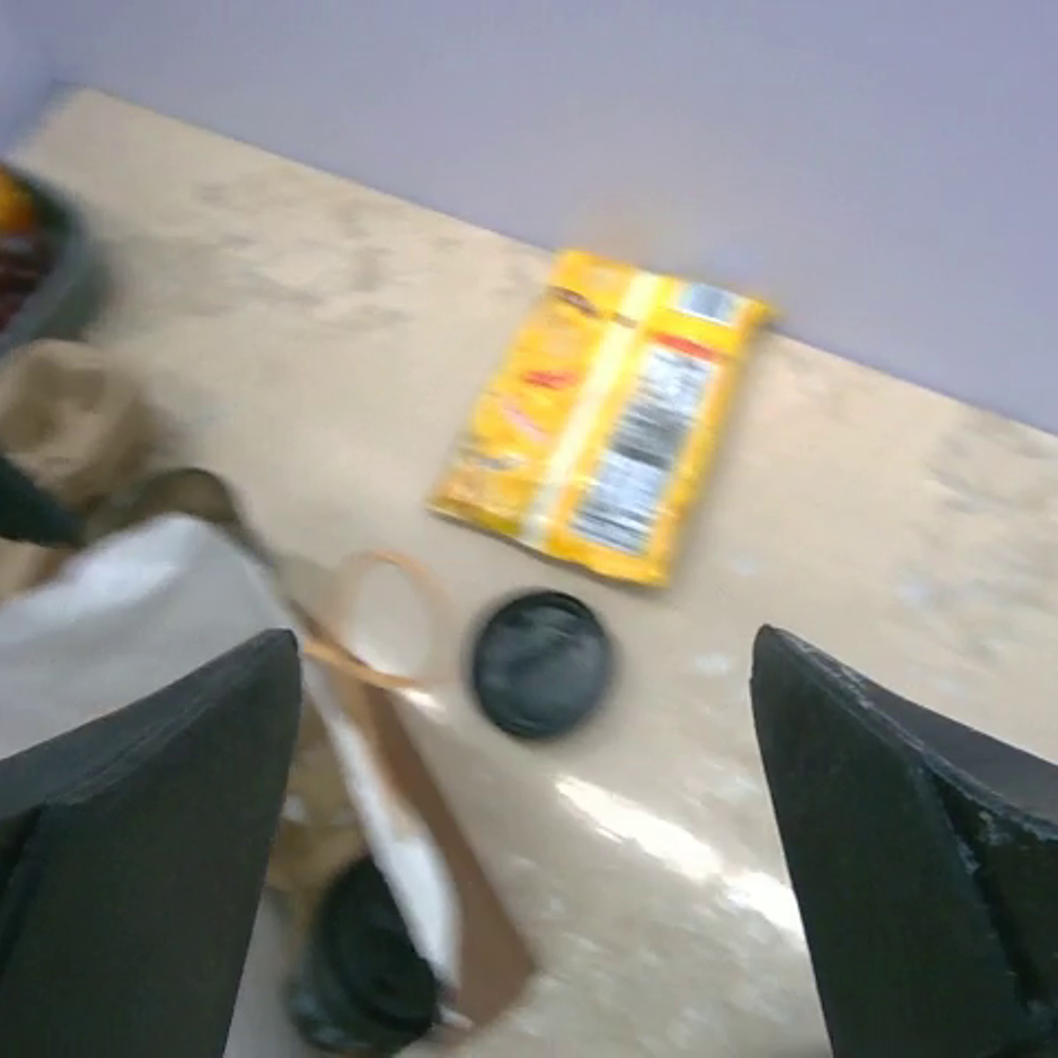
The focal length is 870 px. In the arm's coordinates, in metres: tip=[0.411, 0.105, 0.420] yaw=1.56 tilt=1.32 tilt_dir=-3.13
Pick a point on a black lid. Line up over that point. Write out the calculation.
Black lid: at (541, 662)
Where the gripper would land: (607, 864)
Offset right in the image ≈ -0.036 m
Offset up in the image ≈ 0.119 m
Image right, in the arm's axes = (cos(yaw), sin(yaw)) = (cos(1.56), sin(1.56)) = (0.011, 1.000)
Image up, in the arm's axes = (-sin(yaw), cos(yaw)) = (-1.000, 0.011)
Move = offset right × image right + offset up × image up = -0.036 × (0.011, 1.000) + 0.119 × (-1.000, 0.011) = (-0.119, -0.035) m
Goal = tip + move = (0.411, 0.105) + (-0.119, -0.035) = (0.292, 0.070) m
Distance to move = √((-0.119)² + (-0.035)²) = 0.124 m
Lined up before the move (within 0.02 m)? 0.124 ≥ 0.02, so no
